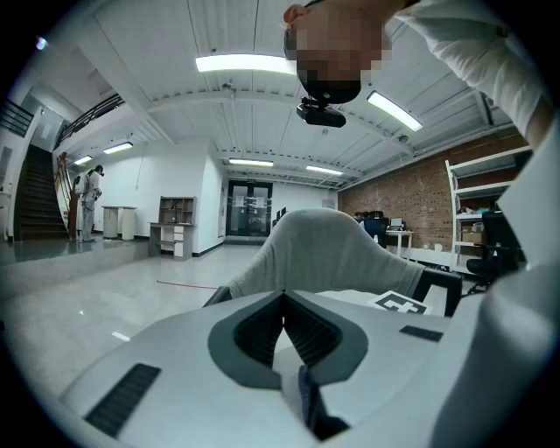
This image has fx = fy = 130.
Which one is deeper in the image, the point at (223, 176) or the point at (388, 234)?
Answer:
the point at (223, 176)
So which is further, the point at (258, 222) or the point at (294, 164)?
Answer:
the point at (258, 222)
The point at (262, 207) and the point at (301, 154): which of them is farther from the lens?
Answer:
the point at (262, 207)
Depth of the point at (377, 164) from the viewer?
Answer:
3.38 meters
